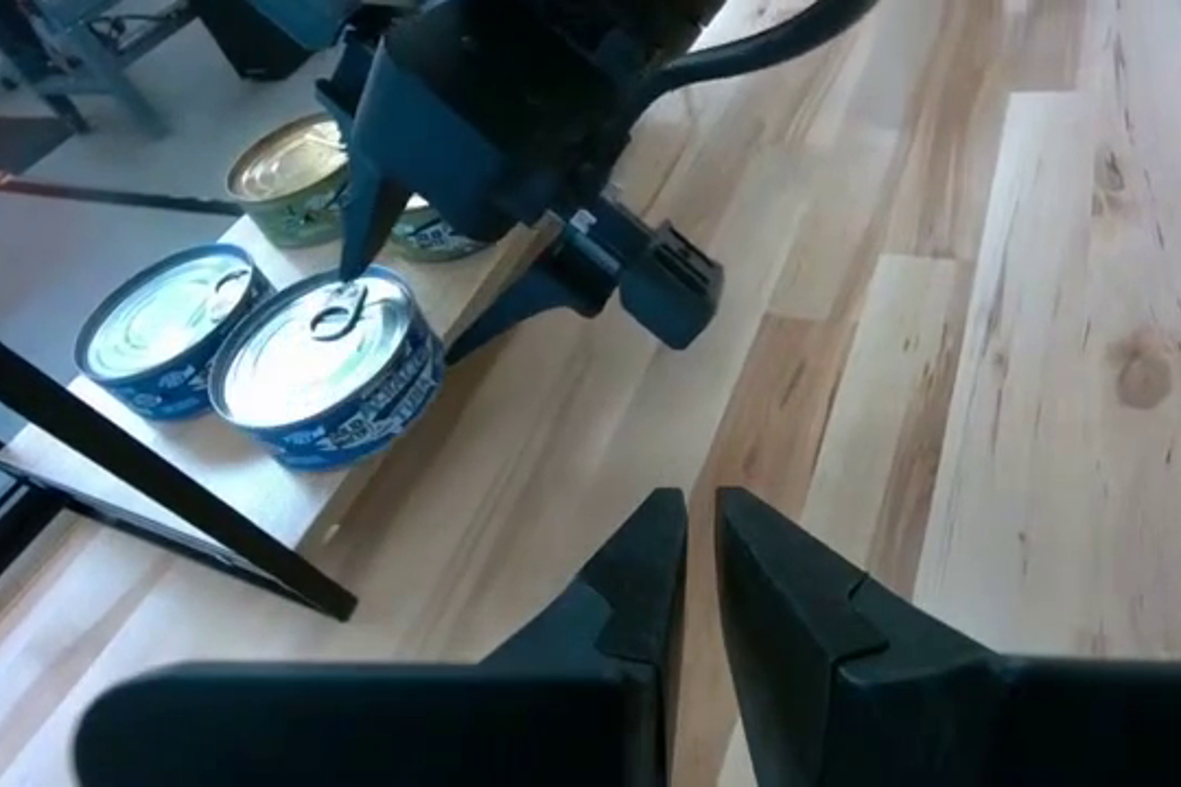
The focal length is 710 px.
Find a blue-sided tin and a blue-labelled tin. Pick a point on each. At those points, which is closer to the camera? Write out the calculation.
Blue-sided tin: pixel (326, 368), depth ≈ 26.9 cm
Blue-labelled tin: pixel (158, 329), depth ≈ 31.2 cm
Compare the depths: 26.9 < 31.2
Closer to the camera: blue-sided tin
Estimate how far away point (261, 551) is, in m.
0.240
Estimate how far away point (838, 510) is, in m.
0.264
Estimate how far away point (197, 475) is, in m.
0.291
